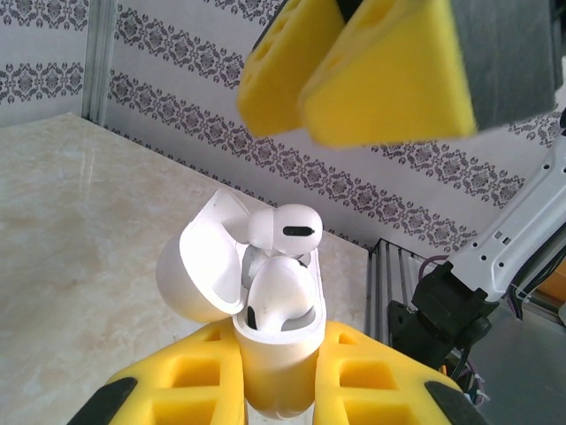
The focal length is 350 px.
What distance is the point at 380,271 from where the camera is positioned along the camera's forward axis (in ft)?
2.177

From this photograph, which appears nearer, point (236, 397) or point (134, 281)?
point (236, 397)

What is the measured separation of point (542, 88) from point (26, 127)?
788 millimetres

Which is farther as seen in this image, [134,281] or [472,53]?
[134,281]

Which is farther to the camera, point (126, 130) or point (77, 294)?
point (126, 130)

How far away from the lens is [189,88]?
748 millimetres

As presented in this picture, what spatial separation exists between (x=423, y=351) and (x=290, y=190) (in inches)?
17.12

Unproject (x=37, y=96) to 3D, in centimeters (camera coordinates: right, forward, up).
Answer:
(-46.9, 67.3, 23.1)

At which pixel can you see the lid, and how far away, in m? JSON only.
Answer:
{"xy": [199, 270], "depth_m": 0.079}

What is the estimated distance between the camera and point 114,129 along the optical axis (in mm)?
833

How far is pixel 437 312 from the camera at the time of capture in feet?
1.389

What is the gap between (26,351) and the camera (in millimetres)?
320

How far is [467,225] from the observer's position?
0.713 m

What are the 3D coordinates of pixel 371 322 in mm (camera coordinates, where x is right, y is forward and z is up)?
(145, 531, -164)

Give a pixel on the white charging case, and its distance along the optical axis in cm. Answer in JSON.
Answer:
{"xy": [275, 355], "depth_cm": 7.6}

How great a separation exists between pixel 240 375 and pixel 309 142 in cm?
68.8

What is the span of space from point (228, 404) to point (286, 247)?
1.50 inches

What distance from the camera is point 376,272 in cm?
66.1

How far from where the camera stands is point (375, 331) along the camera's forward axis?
1.698 feet
